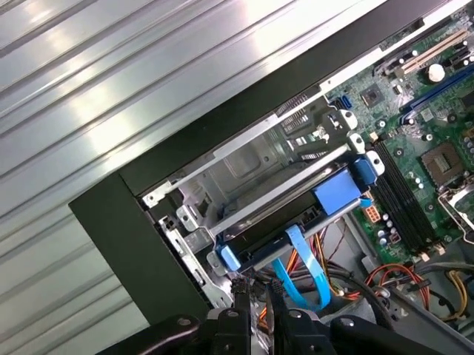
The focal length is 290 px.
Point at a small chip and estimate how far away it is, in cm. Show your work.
Pixel: (372, 96)
Opposite edges: (363, 101), (380, 91)
Size in pixels = sqrt((380 - 363)^2 + (101 - 91)^2) = 20 px
True size ≈ 2.3 cm
Depth = focal length * true size / size in pixels = 290 * 2.3 / 20 = 33.4 cm
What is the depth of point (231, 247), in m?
0.195
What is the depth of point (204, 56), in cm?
34.1
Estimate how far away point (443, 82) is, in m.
0.332
